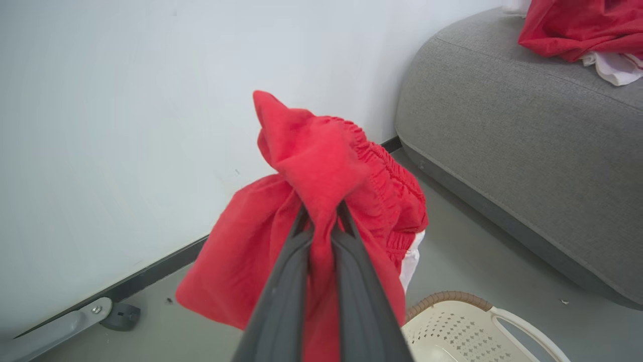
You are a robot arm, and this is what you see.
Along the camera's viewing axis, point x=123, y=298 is 47 cm out.
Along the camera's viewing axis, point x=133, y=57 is 28 cm out.
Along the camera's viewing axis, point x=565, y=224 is 35 cm out.
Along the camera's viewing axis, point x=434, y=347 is 38 cm out.
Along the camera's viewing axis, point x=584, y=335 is 39 cm out.
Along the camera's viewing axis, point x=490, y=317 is 31 cm out.
